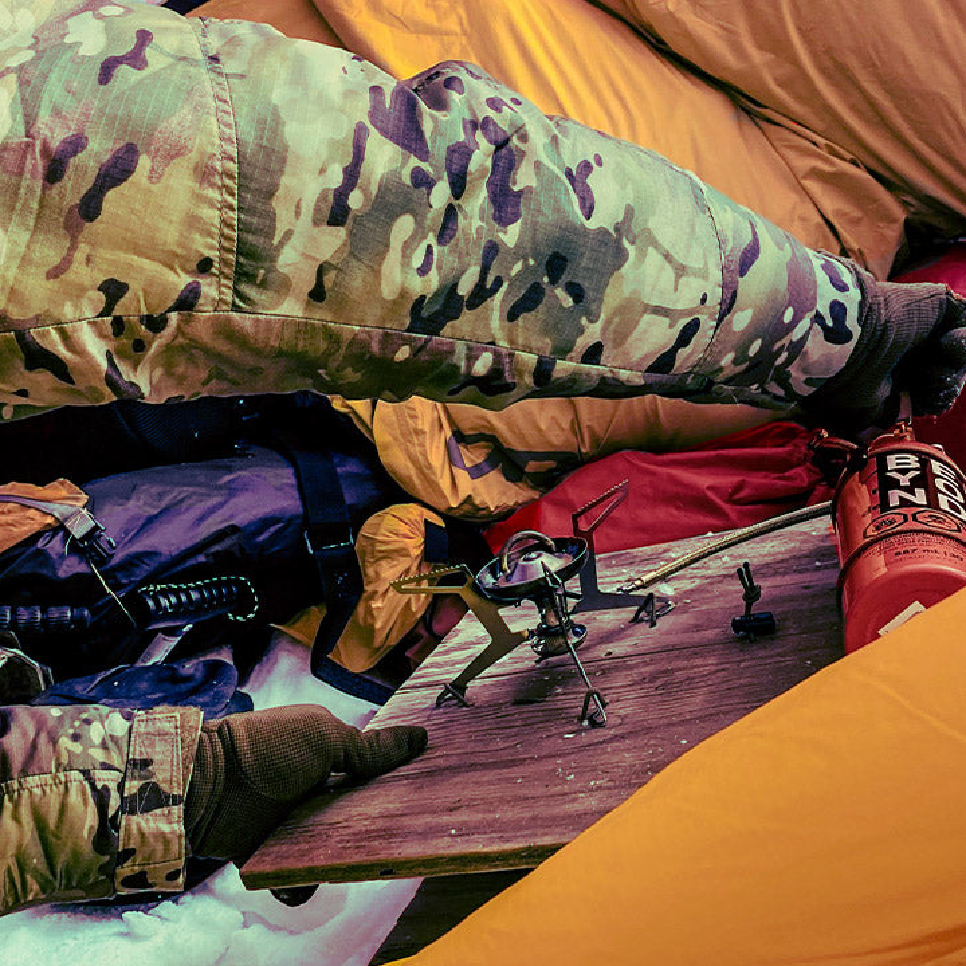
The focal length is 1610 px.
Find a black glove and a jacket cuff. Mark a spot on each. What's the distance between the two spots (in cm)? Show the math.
Black glove: at (278, 770), depth: about 112.2 cm
Jacket cuff: at (156, 800), depth: about 112.1 cm
Gap across the image: about 8.8 cm
Depth gap = 112.2 - 112.1 = 0.1 cm
Distance = sqrt(gap across the image^2 + depth gap^2) = sqrt(8.8^2 + 0.1^2) = 8.8 cm
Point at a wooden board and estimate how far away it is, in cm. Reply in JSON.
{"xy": [538, 734], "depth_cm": 108.3}
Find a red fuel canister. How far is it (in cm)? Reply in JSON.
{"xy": [902, 535], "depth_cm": 97.4}
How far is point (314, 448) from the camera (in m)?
1.630
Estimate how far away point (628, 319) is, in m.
0.964
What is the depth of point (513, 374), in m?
0.956
